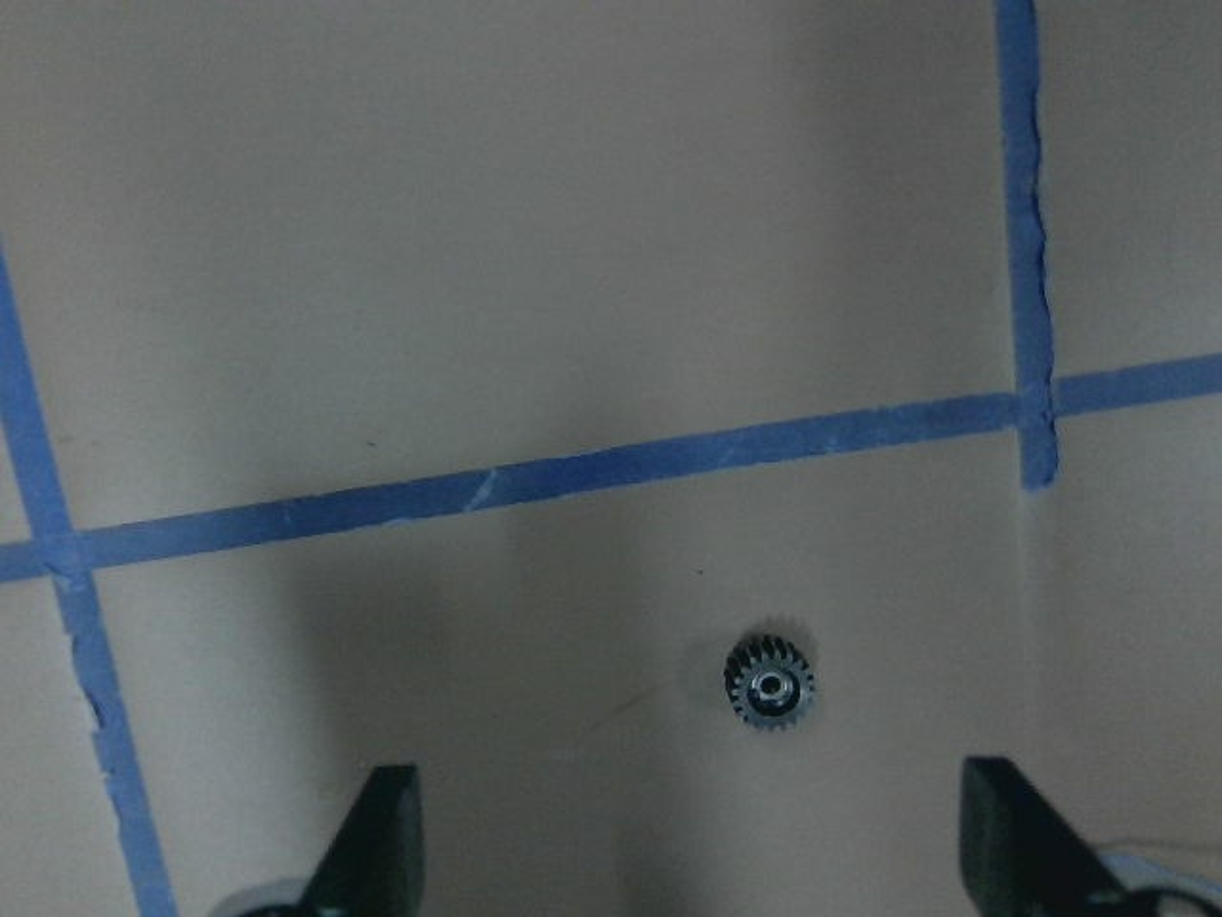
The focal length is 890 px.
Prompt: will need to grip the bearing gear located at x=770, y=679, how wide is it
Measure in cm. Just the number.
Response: 2.1

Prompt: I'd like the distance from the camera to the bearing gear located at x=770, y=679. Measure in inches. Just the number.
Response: 9.0

